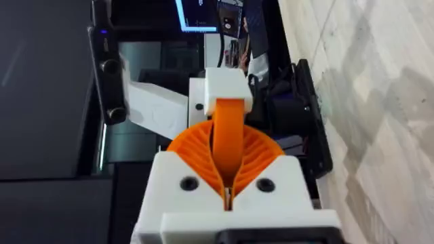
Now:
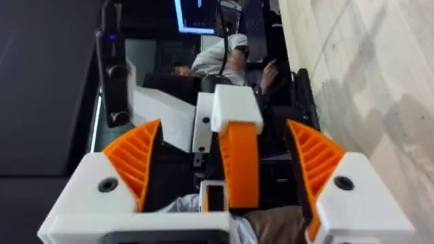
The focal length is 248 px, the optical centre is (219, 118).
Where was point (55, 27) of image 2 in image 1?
[61, 33]
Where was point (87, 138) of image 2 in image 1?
[97, 140]
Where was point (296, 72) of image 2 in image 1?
[296, 63]
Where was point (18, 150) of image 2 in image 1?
[30, 154]
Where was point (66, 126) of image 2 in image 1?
[75, 129]
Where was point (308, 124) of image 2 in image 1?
[310, 114]
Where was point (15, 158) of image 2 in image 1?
[28, 162]
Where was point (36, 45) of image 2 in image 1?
[43, 51]
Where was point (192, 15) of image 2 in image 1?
[193, 14]
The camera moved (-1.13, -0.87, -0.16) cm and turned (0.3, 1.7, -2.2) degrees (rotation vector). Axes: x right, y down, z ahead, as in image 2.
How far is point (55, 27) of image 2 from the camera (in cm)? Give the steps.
Same point in image 1: (61, 33)
Lens distortion: small
Without the rotation = (61, 33) rotated by (-0.3, -1.7, 2.2) degrees = (54, 27)
Shift in x = 54 − 55 = -1 px, too small to triangulate
Estimated depth ≈ 289.8 cm
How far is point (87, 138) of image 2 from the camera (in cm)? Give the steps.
Same point in image 1: (97, 140)
Lens distortion: small
Without the rotation = (97, 140) rotated by (-0.3, -1.7, 2.2) degrees = (87, 137)
Shift in y = 137 − 138 = -1 px, too small to triangulate
Estimated depth ≈ 293.9 cm
